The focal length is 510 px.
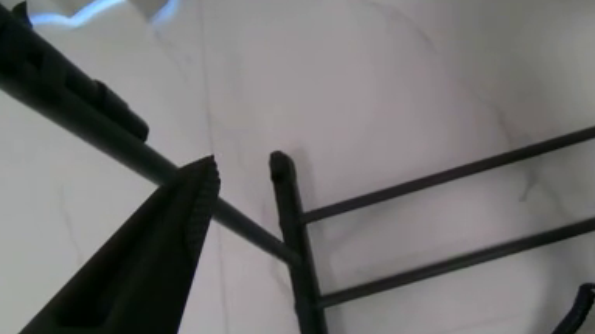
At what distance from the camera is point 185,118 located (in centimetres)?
102.6

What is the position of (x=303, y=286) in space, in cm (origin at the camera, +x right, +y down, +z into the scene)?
(1.2, 18.6, 78.5)

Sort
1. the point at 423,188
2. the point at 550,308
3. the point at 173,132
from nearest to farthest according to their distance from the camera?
the point at 550,308 → the point at 423,188 → the point at 173,132

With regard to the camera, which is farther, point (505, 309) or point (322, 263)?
point (322, 263)

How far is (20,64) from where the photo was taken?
340mm

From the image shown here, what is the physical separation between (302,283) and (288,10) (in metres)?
0.57

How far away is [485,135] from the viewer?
825 millimetres

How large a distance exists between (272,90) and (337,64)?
0.441ft

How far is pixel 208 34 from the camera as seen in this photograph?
1093mm

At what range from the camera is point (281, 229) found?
0.84 meters

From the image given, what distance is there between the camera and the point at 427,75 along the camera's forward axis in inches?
35.60

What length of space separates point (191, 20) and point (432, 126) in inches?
22.65

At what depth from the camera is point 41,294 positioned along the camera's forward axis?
96.6 centimetres

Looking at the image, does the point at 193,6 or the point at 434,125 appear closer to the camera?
the point at 434,125

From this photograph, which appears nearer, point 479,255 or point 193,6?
point 479,255

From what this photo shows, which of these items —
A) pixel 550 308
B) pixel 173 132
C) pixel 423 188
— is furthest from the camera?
pixel 173 132

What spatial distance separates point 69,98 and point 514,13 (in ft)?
2.65

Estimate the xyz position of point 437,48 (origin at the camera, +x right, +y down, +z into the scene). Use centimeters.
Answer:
(26.1, -21.9, 92.1)

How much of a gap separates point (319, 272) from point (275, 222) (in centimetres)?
11.8

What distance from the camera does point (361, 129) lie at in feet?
2.96

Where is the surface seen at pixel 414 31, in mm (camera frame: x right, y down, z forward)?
(223, -257, 950)

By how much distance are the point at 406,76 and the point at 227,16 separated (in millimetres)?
415

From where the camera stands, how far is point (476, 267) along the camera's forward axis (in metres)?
0.75
